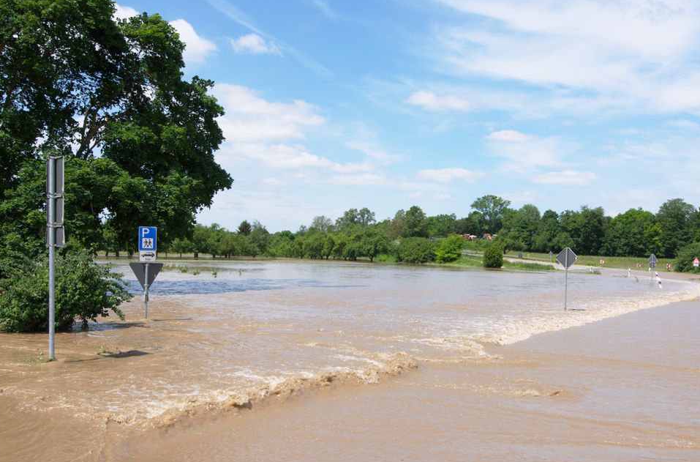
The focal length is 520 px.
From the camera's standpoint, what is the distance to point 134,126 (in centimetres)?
2299

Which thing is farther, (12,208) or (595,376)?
(12,208)

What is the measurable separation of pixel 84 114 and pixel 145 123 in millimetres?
2692

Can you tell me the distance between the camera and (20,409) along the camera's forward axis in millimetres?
6136

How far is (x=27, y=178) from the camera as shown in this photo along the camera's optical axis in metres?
19.1

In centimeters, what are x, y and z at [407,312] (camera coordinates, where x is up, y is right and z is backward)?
(-281, 198, -1794)

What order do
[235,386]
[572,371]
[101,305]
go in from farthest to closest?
[101,305] → [572,371] → [235,386]

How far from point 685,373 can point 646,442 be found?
4.53 m

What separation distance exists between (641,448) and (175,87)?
81.0 feet

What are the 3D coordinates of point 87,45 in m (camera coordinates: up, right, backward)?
(7.98, -11.28, -22.39)

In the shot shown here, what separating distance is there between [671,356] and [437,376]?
5687 millimetres

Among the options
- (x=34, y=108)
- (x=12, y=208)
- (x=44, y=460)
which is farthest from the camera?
(x=34, y=108)

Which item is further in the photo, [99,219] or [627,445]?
[99,219]

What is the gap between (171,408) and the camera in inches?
241

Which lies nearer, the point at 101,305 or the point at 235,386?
the point at 235,386

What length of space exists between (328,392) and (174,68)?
21566mm

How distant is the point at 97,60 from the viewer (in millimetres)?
23892

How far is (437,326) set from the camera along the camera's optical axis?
47.6 feet

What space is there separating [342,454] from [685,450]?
3.57 m

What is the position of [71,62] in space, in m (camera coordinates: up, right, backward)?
(7.23, -11.97, -22.40)

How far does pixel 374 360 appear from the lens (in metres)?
9.58

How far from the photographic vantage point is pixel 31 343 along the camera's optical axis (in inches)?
412

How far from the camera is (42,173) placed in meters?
19.6
